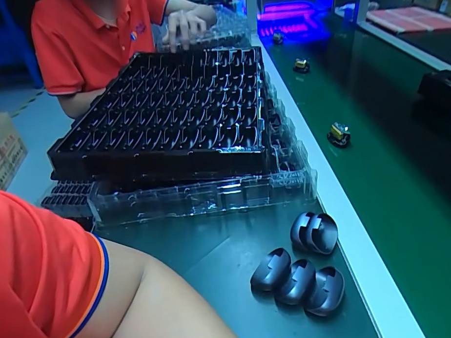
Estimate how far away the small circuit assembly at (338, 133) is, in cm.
58.3
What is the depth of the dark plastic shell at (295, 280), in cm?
34.5
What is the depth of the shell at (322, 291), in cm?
33.4
